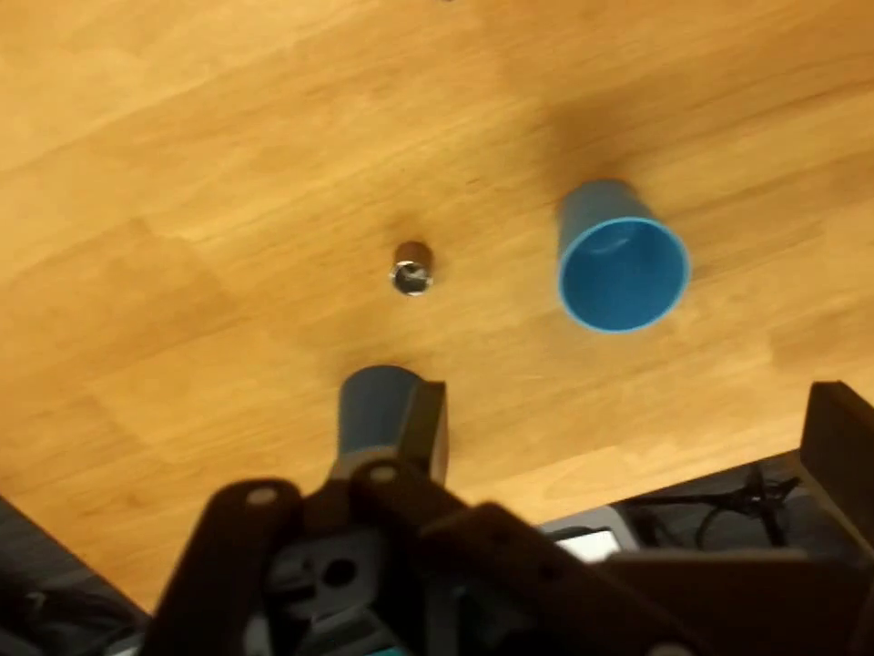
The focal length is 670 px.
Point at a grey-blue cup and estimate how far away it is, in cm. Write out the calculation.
Position in the image: (624, 262)
Edges: (624, 182), (624, 332)
Size in pixels = 332 − 182 = 150 px
True size ≈ 9.7 cm
Depth = focal length × true size / size in pixels = 670 × 9.7 / 150 = 43.3 cm
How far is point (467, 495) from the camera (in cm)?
60.9
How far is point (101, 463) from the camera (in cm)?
56.6
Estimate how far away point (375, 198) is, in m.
0.44
